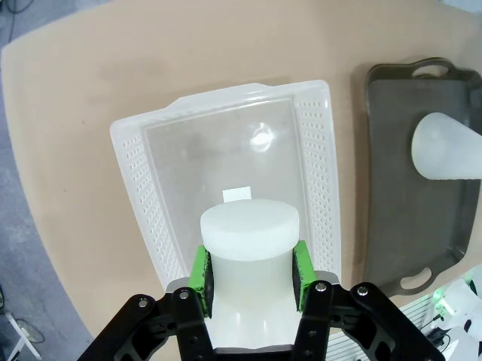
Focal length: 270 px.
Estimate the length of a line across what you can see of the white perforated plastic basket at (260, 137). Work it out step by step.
Physical size ≈ 21.3 cm
Edges: (127, 189), (336, 178)
Size in the image = √((336 − 127)² + (189 − 178)²) = 209 px
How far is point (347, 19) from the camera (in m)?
0.294
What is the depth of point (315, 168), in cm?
31.4
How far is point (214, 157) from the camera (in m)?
0.326
